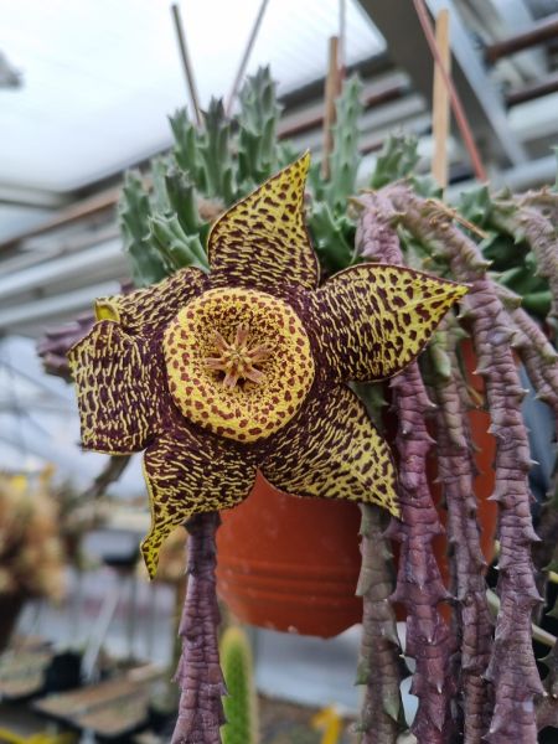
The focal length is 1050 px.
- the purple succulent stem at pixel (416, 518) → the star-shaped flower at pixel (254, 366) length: 71 mm
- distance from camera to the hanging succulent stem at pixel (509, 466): 328 mm
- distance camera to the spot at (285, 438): 341 mm
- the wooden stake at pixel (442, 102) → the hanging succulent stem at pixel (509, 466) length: 206 mm
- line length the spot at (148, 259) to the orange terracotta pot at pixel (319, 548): 143 mm
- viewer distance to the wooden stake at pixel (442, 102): 470 mm
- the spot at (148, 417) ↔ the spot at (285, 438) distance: 45 mm
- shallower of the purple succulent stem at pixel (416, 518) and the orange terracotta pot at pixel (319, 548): The purple succulent stem
